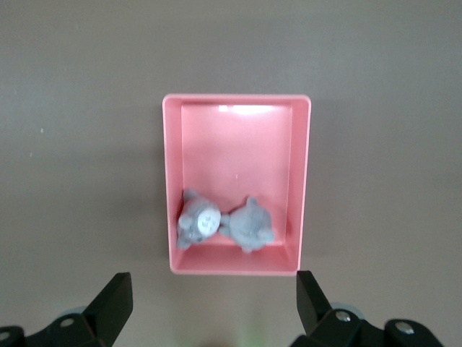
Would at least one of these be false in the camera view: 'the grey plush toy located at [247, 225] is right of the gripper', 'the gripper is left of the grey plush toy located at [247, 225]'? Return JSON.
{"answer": "no"}
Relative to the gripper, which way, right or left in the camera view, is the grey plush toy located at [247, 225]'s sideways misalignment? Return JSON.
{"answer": "right"}
